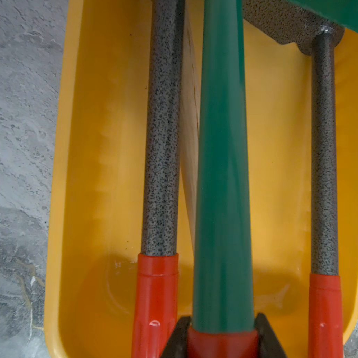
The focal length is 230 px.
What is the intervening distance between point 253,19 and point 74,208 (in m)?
0.223

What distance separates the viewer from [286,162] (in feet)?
0.793

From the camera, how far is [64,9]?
223mm

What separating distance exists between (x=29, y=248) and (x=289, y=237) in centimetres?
24.5

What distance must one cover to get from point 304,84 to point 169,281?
0.790 ft

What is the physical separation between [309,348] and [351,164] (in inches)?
6.11

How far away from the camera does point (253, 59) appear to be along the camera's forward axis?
0.237m

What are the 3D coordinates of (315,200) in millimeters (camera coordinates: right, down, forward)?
(117, 17, 180)

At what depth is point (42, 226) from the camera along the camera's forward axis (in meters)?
0.216

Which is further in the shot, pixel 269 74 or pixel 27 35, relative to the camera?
pixel 269 74

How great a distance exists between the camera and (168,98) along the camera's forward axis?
0.150m

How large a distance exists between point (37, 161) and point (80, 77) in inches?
3.67

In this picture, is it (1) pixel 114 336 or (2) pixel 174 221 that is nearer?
(2) pixel 174 221

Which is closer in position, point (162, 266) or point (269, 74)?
point (162, 266)

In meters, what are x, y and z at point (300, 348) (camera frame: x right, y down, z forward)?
(0.107, 0.140, 0.181)

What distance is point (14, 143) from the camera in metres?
0.215

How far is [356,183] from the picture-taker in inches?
7.34

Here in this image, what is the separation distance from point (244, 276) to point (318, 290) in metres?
0.139

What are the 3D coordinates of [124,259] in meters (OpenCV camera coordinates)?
(-0.047, 0.068, 0.218)

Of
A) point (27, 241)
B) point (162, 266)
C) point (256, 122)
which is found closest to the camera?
point (162, 266)

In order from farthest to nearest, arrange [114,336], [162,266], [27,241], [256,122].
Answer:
[256,122] > [27,241] > [114,336] > [162,266]

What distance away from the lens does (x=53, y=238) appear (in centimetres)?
14.7

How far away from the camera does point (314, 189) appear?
0.183m
